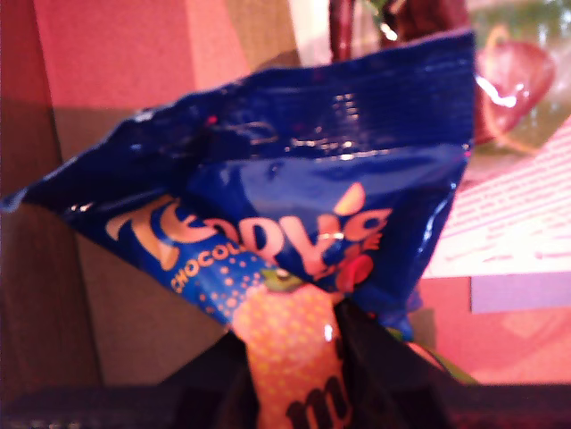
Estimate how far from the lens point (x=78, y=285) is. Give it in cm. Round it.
13 centimeters
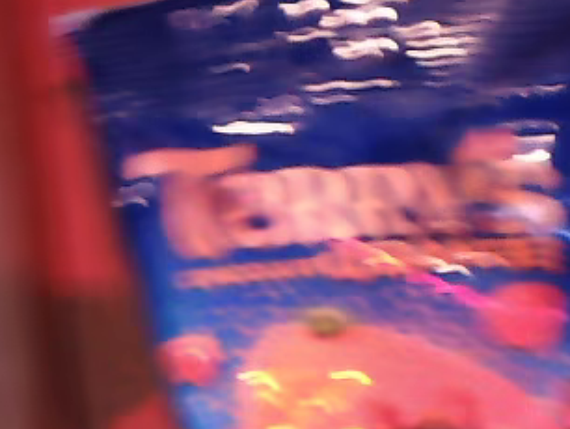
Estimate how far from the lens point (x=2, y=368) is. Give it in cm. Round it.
16 centimeters
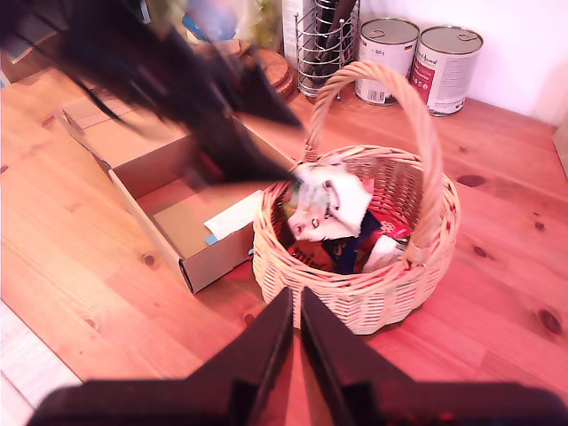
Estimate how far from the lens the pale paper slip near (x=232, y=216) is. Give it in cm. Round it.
55 centimeters
